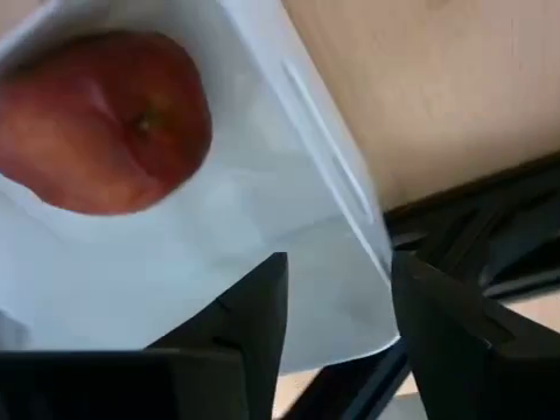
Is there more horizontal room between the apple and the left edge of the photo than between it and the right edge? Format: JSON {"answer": "no"}
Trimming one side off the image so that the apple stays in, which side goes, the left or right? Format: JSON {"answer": "right"}
